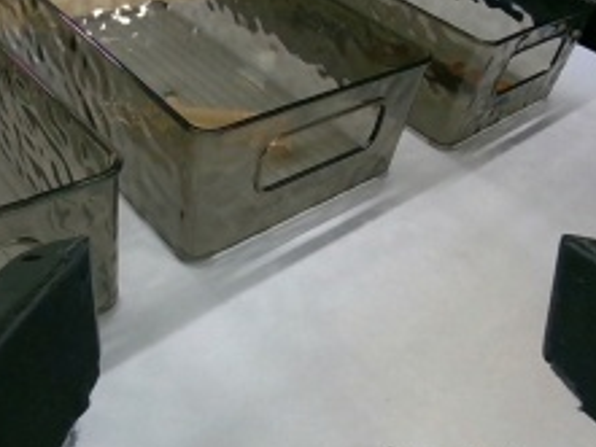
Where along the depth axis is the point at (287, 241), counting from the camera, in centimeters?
30 centimeters.

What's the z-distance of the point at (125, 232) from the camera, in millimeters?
I'd estimate 283 millimeters.

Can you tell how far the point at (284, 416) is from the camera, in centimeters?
Roughly 23 centimeters.

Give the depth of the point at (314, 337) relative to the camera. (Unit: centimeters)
Maybe 26 centimeters.

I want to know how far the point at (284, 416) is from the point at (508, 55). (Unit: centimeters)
Best guess: 25 centimeters.

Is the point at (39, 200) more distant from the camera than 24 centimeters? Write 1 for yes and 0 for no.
0

